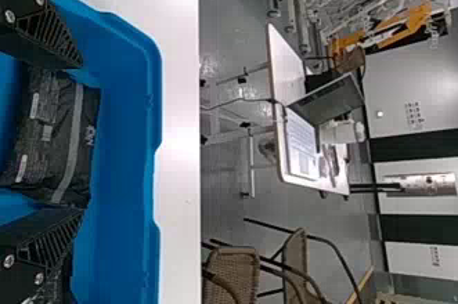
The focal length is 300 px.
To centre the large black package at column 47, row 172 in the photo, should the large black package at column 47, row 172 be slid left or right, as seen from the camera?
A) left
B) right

B

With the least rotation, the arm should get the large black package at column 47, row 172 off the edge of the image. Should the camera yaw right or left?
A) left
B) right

B

